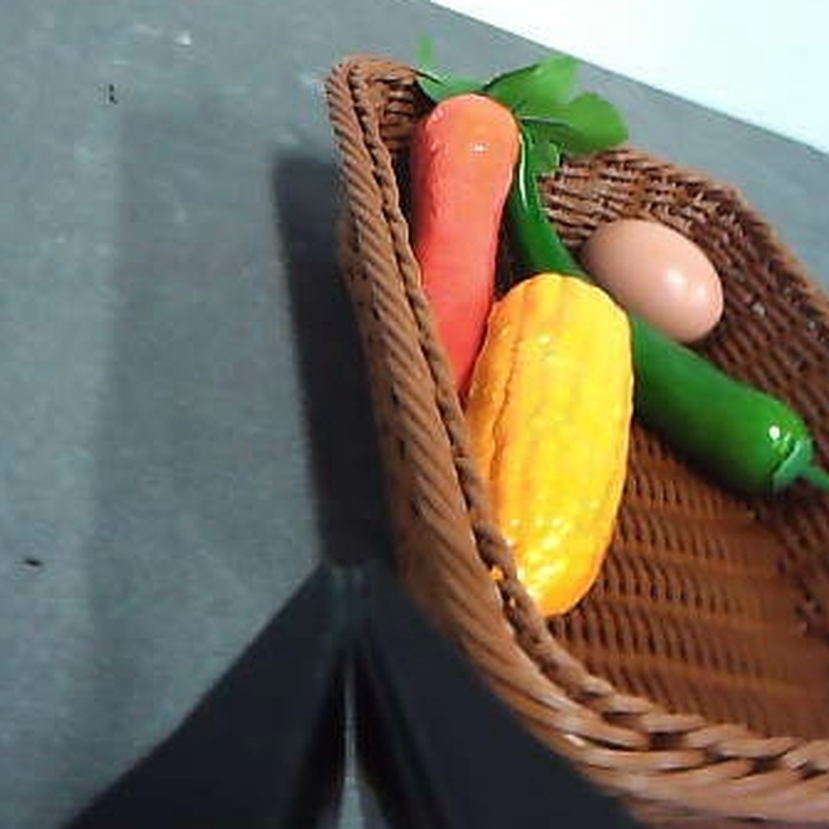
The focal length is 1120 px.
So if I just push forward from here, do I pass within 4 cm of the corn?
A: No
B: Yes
A
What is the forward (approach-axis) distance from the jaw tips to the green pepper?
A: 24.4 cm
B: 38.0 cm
A
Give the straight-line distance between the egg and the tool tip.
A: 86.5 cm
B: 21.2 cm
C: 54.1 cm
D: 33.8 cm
D
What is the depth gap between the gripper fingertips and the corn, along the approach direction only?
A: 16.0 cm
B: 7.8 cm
A
